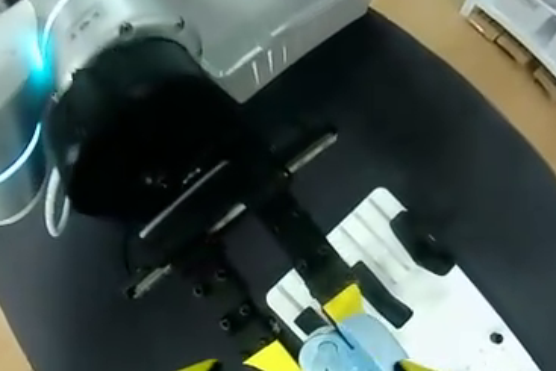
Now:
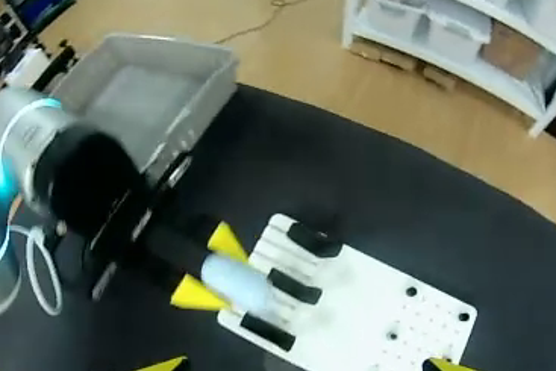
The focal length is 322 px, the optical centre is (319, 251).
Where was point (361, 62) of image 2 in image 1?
[475, 36]
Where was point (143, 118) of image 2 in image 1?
[240, 11]
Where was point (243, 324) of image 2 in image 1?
[299, 320]
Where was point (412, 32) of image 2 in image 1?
[538, 28]
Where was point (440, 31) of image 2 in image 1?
out of view
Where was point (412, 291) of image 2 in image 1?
[498, 338]
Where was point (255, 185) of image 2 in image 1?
[362, 139]
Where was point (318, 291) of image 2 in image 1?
[407, 311]
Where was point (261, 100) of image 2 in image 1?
[390, 36]
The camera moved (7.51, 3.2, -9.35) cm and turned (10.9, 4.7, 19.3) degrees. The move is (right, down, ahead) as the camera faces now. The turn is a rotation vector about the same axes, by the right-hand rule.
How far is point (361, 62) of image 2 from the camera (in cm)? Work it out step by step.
Match in image 1: (475, 36)
Lens distortion: too large to triangulate
Estimated depth: about 147.6 cm
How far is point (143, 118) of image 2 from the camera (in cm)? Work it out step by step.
Match in image 1: (240, 11)
Lens distortion: too large to triangulate
Estimated depth: about 46.1 cm
